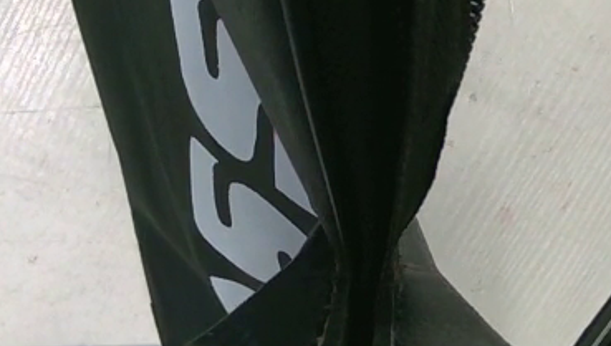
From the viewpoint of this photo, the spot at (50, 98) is 0.24 metres away.
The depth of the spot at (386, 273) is 0.10 metres.
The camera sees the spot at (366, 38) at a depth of 0.10 metres.
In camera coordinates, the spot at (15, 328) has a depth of 0.27 metres.
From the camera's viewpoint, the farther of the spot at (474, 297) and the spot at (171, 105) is the spot at (474, 297).
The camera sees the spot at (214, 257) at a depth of 0.26 metres.
